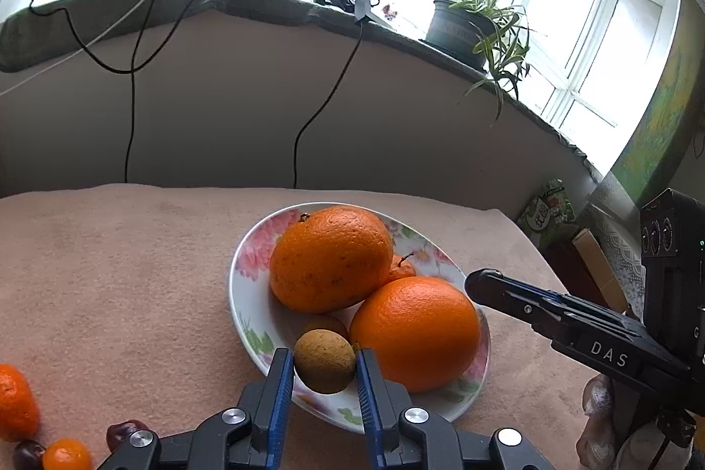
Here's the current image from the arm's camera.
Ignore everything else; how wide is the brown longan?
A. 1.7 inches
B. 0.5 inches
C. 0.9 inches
C. 0.9 inches
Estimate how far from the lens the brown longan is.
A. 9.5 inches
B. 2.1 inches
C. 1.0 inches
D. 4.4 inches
D. 4.4 inches
